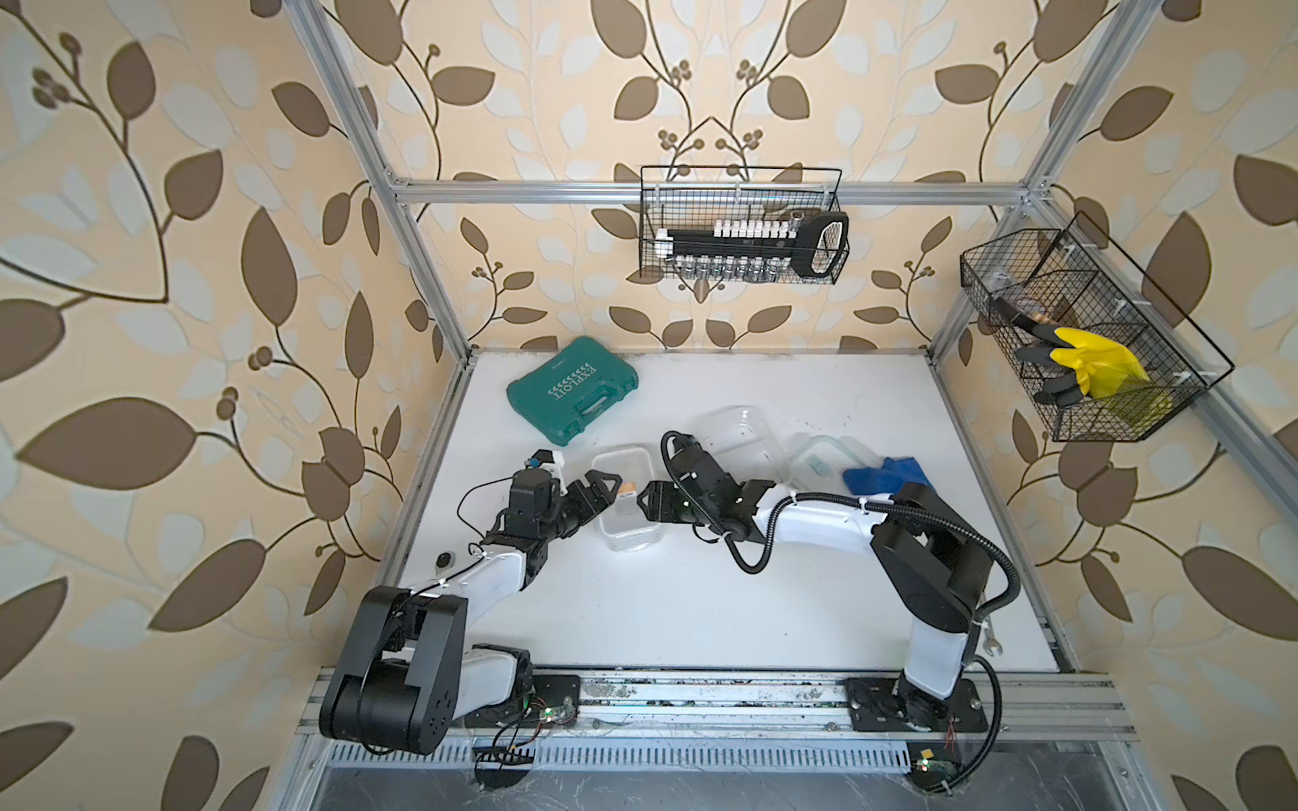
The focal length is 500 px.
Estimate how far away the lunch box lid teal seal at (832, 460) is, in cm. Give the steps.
Opposite edges: (783, 460), (881, 460)
Actual size ≈ 19.7 cm
Size in pixels = 881 - 783 = 98 px
Depth = focal length × actual size / size in pixels = 500 × 19.7 / 98 = 100.5 cm
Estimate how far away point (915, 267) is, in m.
1.086
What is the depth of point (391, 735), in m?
0.409
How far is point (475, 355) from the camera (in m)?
1.252
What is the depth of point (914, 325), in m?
1.211
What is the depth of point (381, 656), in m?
0.469
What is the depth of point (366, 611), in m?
0.450
